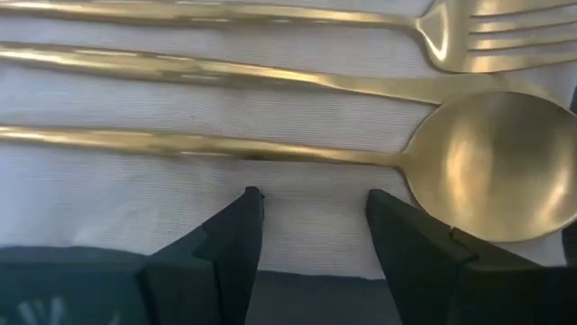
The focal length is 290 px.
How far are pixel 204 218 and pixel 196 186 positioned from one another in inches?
0.47

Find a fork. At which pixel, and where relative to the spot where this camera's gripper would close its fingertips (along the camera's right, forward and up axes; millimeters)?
(270, 16), offset (-17, -7, 70)

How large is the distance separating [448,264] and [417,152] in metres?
0.050

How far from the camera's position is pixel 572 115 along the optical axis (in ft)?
0.325

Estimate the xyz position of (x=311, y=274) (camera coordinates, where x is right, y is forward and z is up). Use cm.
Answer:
(0.9, 10.7, -4.1)

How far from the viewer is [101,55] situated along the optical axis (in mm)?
102

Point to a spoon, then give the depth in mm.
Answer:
(469, 176), 103 mm

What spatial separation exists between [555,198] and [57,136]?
0.176 metres

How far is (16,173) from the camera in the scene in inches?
4.15

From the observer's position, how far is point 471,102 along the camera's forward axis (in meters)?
0.102

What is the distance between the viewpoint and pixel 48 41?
104 millimetres

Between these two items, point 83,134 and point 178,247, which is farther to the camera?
point 83,134

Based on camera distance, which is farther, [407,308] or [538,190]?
[538,190]

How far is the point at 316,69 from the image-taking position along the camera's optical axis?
0.104m

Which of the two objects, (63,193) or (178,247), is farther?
(63,193)

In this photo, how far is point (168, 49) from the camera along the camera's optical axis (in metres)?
0.104

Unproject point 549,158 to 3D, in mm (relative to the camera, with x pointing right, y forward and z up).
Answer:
(91, 100, 1)

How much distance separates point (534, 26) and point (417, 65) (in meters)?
0.043

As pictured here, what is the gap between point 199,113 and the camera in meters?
0.104
